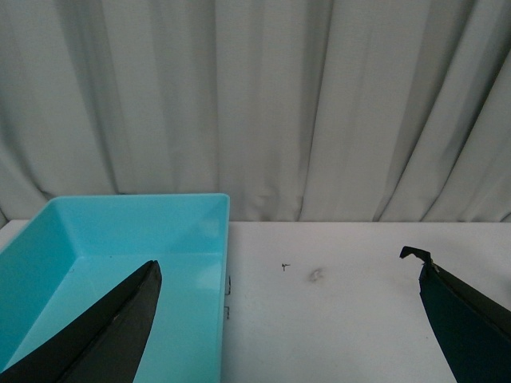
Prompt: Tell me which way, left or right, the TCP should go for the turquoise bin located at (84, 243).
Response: Left

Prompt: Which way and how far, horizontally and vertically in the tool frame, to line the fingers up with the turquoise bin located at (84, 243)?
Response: Left by 0.260 m and down by 0.224 m

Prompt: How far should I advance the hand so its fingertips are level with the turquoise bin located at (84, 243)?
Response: Approx. 0.291 m

